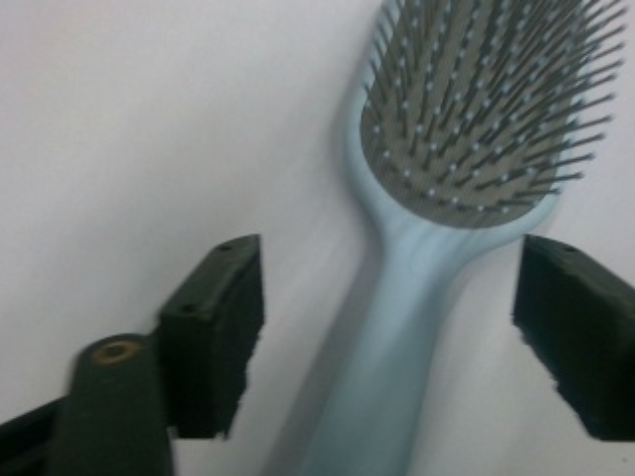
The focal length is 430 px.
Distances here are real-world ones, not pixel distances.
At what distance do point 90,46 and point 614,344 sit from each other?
0.591 ft

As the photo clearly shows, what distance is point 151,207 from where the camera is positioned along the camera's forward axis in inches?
5.66

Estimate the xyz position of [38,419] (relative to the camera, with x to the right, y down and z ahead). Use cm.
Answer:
(-4.0, 2.6, 6.5)

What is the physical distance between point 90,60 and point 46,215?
5.7 centimetres

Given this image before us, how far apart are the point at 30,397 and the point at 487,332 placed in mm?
137

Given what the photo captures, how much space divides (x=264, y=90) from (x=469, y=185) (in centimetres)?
8.9

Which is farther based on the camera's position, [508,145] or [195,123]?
[195,123]

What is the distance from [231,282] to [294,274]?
59 mm

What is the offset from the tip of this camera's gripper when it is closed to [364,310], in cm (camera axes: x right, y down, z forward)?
(-0.4, 1.5, 2.2)

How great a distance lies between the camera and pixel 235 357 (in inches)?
3.10

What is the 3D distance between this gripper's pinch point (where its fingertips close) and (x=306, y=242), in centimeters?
3.6

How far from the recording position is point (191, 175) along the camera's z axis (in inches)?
5.75

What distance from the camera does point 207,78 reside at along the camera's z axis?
6.09 inches

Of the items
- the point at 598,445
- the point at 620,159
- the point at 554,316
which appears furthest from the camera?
the point at 620,159

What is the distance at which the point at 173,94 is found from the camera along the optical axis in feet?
0.503

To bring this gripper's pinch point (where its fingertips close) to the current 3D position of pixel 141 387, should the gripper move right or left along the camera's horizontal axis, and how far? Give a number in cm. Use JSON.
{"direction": "left", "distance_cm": 4.3}

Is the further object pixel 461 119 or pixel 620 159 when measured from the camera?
pixel 620 159

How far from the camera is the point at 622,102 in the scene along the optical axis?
14.9 centimetres

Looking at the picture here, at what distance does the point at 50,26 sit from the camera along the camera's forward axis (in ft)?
0.530

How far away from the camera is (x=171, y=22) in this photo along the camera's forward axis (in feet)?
0.527

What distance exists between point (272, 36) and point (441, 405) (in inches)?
5.45

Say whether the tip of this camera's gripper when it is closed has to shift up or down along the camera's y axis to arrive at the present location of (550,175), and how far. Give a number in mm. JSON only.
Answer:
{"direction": "up", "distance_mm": 22}

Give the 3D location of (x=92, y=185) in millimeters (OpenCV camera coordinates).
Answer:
(-73, -17, 146)

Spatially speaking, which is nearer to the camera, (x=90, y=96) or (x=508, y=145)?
(x=508, y=145)

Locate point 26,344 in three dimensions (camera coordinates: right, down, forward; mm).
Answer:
(-86, 31, 134)

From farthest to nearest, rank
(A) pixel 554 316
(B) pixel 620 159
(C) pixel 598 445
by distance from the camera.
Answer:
(B) pixel 620 159 > (C) pixel 598 445 > (A) pixel 554 316

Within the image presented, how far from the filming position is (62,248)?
0.463 feet
